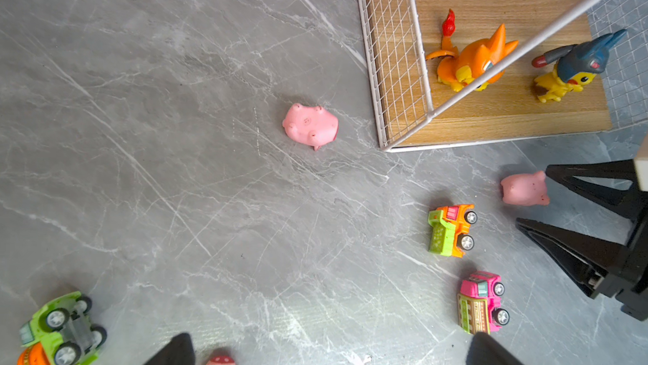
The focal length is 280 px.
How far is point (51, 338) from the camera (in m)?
0.176
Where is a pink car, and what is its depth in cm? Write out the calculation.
Position in the image: (483, 316)
Edges: (459, 306), (500, 299)
Apparent span = sqrt((500 - 459)**2 + (306 - 299)**2) = 42 px
Real span ~ 3.6 cm
Distance from the camera = focal length * real span / apparent span = 280 * 3.6 / 42 = 24.0 cm
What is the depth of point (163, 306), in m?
0.214
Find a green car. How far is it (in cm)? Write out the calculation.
Position in the image: (72, 338)
Edges: (43, 306), (90, 363)
Apparent span = sqrt((90 - 43)**2 + (363 - 306)**2) = 74 px
Real span ~ 4.6 cm
Distance from the camera = focal length * real span / apparent span = 280 * 4.6 / 74 = 17.4 cm
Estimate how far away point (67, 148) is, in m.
0.212
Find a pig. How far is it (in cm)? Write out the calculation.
Position in the image: (311, 125)
Edges: (287, 113), (336, 137)
Apparent span = sqrt((336 - 287)**2 + (137 - 113)**2) = 55 px
Real span ~ 4.5 cm
Distance from the camera = focal length * real span / apparent span = 280 * 4.5 / 55 = 22.9 cm
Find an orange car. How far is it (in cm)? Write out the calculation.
Position in the image: (450, 220)
Edges: (452, 206), (452, 255)
Apparent span = 255 - 206 = 49 px
Real span ~ 4.1 cm
Distance from the camera = focal length * real span / apparent span = 280 * 4.1 / 49 = 23.4 cm
